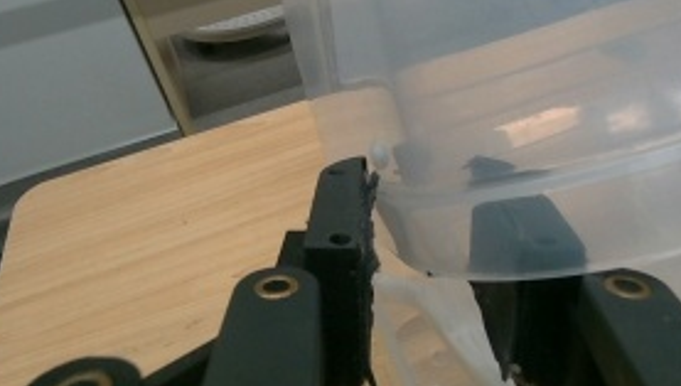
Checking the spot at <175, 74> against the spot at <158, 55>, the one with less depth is the spot at <158, 55>.
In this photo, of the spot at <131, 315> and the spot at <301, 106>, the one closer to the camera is the spot at <131, 315>.
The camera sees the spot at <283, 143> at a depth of 45 centimetres.
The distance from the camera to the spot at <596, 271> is 8 centimetres.
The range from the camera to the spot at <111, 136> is 144 centimetres.
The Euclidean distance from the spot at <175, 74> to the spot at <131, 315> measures 139 centimetres.
